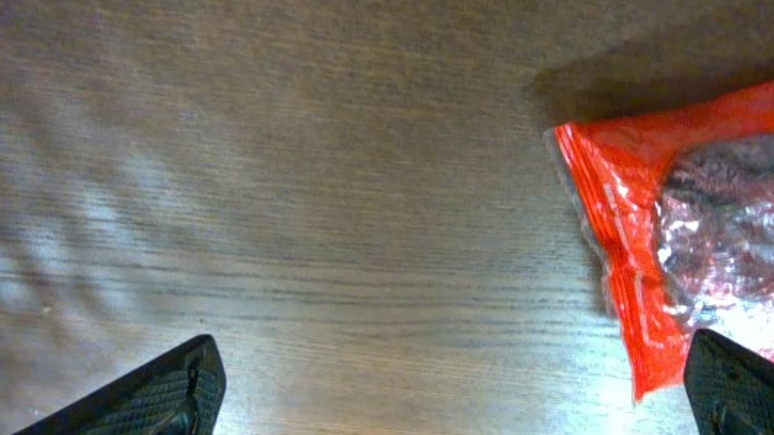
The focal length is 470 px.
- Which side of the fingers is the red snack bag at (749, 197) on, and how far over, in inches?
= right by 3.4
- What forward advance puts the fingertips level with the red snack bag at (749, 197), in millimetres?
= 52
